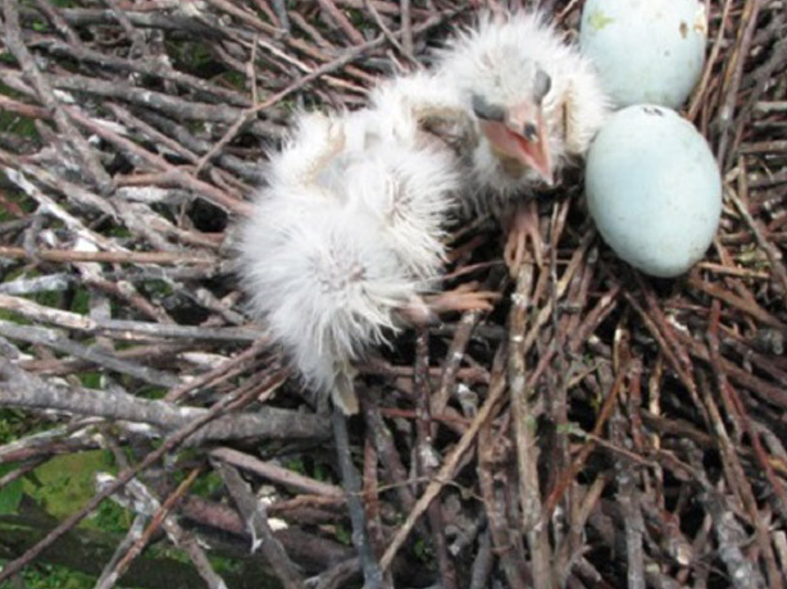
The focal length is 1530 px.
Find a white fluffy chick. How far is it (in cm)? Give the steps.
Location: (346, 240)
Opposite edges: (308, 383), (380, 117)
Span in pixels = √((380 - 308)² + (383 - 117)²) = 276 px
Real span ≈ 7.6 cm
Distance = focal length × real span / span in pixels = 1530 × 7.6 / 276 = 42.1 cm
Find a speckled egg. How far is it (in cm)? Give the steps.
Location: (654, 190)
Opposite edges: (632, 106), (674, 275)
Span in pixels = √((674 - 632)² + (275 - 106)²) = 174 px
Real span ≈ 4.7 cm
Distance = focal length × real span / span in pixels = 1530 × 4.7 / 174 = 41.3 cm
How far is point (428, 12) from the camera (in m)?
0.478
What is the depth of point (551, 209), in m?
0.452
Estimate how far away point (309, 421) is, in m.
0.414
